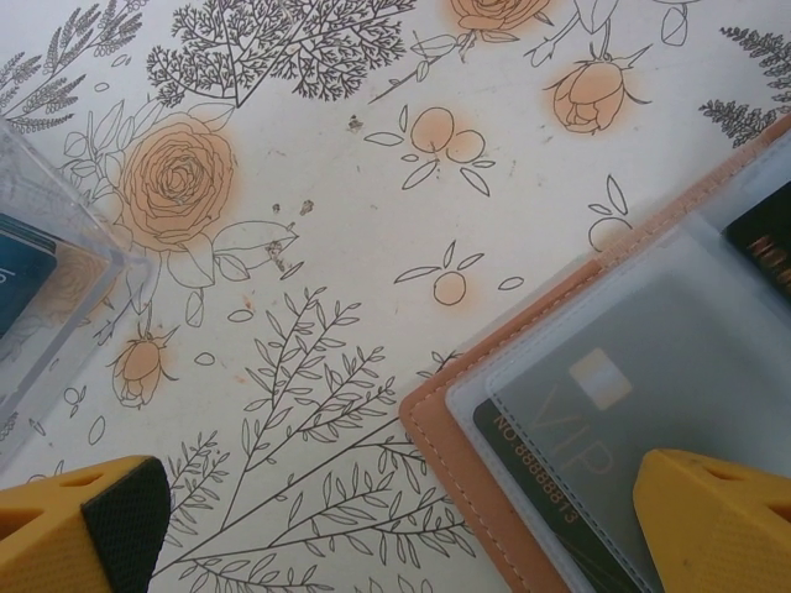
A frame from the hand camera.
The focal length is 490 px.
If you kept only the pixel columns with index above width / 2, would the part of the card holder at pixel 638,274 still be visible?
Yes
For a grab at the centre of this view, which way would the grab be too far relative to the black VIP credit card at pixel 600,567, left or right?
Left
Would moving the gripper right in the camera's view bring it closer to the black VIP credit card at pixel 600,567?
Yes
